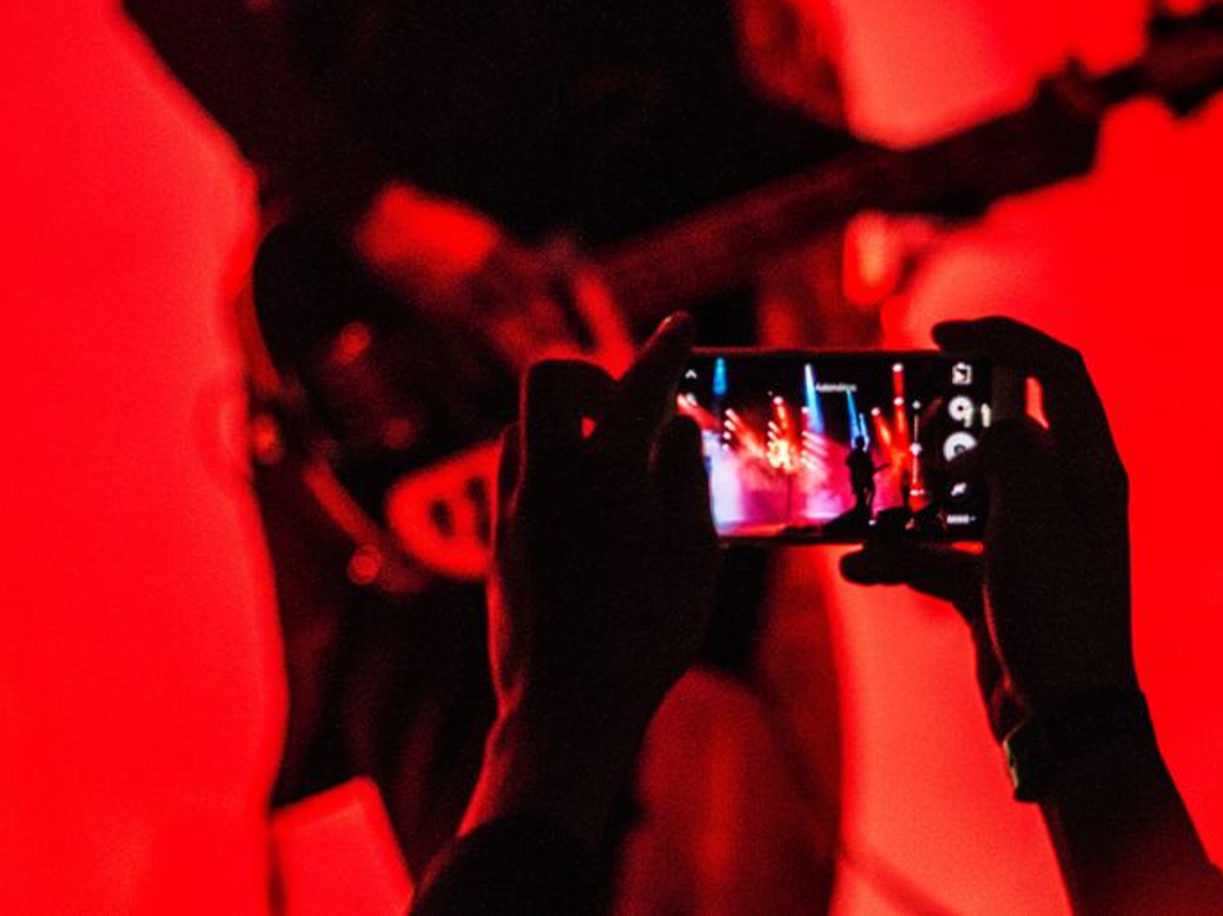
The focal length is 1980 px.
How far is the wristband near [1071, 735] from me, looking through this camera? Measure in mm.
872 millimetres
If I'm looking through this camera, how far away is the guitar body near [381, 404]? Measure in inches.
64.1 inches
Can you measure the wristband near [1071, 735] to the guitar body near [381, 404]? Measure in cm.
87.3 centimetres
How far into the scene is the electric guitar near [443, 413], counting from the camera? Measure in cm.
161.6 centimetres
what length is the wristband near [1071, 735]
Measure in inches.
2.6 inches
